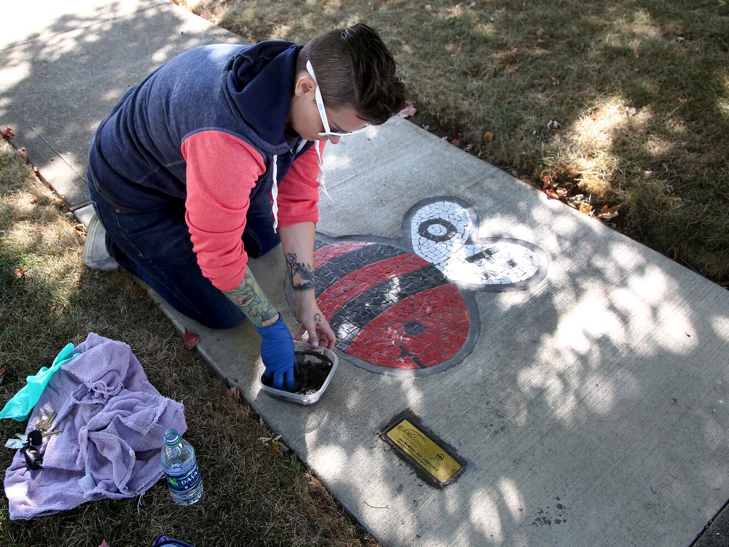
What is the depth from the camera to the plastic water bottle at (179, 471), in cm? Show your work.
Edges: (170, 428), (189, 504)
Real size across the view ≈ 26.9 cm
Size in the image = √((189 - 170)² + (504 - 428)²) = 78 px
Focal length ≈ 580 px
Depth = focal length · real size / size in the image = 580 · 26.9 / 78 = 200.0 cm
